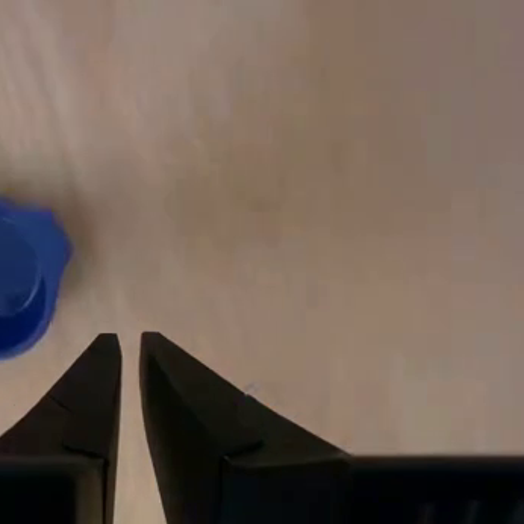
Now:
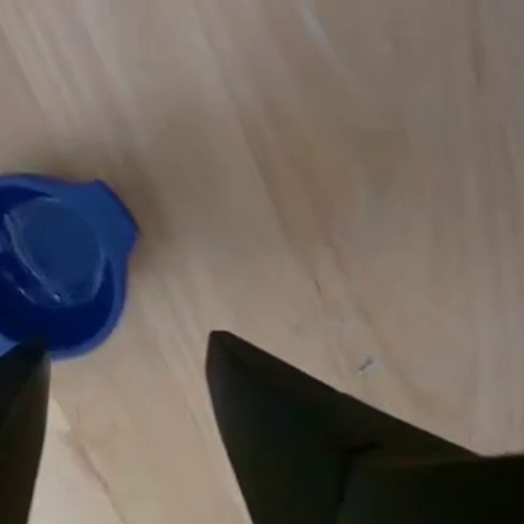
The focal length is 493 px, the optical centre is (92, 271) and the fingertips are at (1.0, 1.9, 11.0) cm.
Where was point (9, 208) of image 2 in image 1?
out of view
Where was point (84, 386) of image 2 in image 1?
[8, 388]
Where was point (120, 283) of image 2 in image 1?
[51, 299]
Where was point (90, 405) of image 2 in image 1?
[10, 406]
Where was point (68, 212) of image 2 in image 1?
[14, 233]
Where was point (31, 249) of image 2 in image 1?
out of view
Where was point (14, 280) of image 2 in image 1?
out of view
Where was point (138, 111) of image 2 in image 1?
[82, 157]
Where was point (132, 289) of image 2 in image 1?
[59, 305]
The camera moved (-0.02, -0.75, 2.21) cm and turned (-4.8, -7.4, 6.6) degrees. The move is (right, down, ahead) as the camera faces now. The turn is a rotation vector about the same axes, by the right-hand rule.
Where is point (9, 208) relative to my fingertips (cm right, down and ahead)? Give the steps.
Match in image 1: out of view, so can't triangulate
Depth ≈ 13.6 cm
Right of the camera = (x - centre x) · depth / focal length = (9 - 92) · 13.6 / 493 = -2.3 cm
Down from the camera = (y - centre y) · depth / focal length = (208 - 271) · 13.6 / 493 = -1.7 cm
From the fingertips = (right, down, depth) - fingertips = (-2.3, -1.7, 13.6) - (1.0, 1.9, 11.0) = (-3.3, -3.6, 2.6) cm
Between the fingers? no
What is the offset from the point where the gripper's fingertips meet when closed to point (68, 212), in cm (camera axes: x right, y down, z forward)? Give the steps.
Match in image 1: (14, 233)
Lens distortion: small
Without the rotation = (14, 233) rotated by (4.8, 7.4, -6.6) degrees = (72, 197)
Disparity in y = 197 - 212 = -15 px
Pixels from centre = 197 - 271 = -74 px
Depth = (focal length · move down - pixels from centre · move ahead) / disparity = (493 · (-0.75) - (-74) · 2.21) / (-15) = (-369.75 - (-163.54)) / (-15) = -206.21 / (-15) = 13.7 cm
Right of the camera = (x - centre x) · depth / focal length = (68 - 92) · 13.7 / 493 = -0.7 cm
Down from the camera = (y - centre y) · depth / focal length = (212 - 271) · 13.7 / 493 = -1.6 cm
From the fingertips = (right, down, depth) - fingertips = (-0.7, -1.6, 13.7) - (1.0, 1.9, 11.0) = (-1.7, -3.5, 2.7) cm
Between the fingers? no
